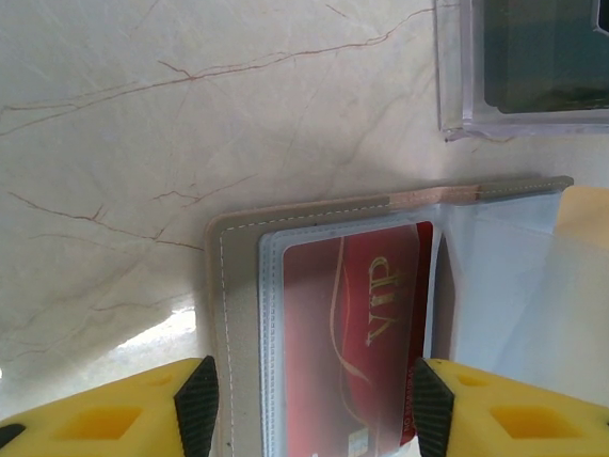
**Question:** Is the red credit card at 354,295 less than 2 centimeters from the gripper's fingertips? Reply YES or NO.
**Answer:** NO.

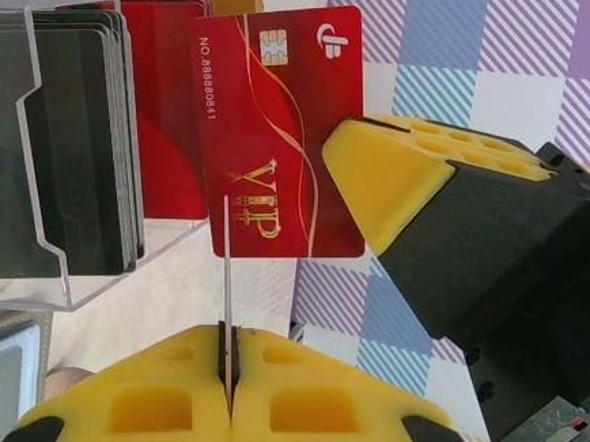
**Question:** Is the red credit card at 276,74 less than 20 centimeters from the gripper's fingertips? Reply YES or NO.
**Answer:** YES.

